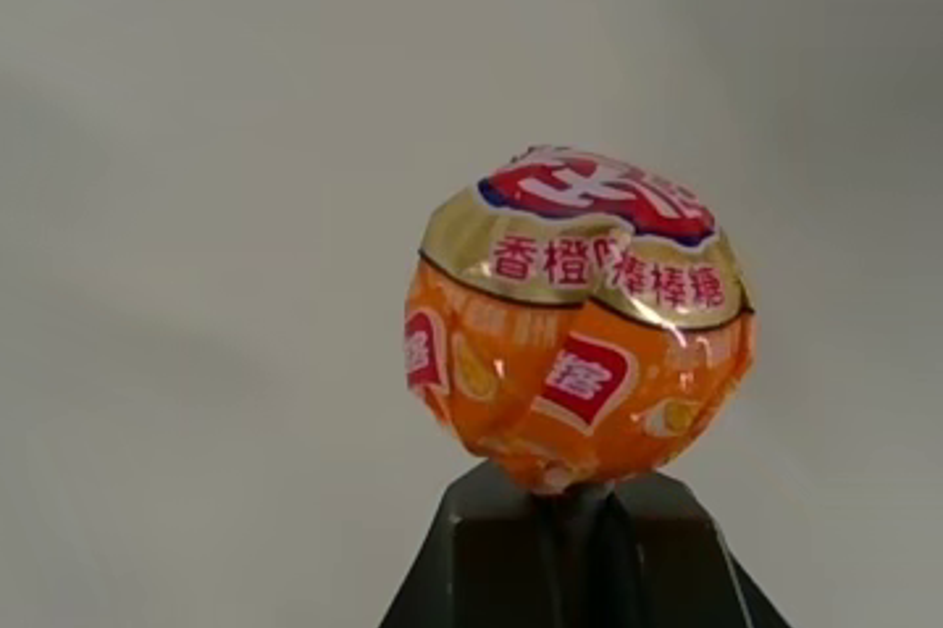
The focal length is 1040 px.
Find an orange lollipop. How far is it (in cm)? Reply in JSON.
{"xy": [576, 321], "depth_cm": 7.7}
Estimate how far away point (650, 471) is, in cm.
8.6
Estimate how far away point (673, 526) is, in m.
0.080
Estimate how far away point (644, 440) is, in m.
0.080
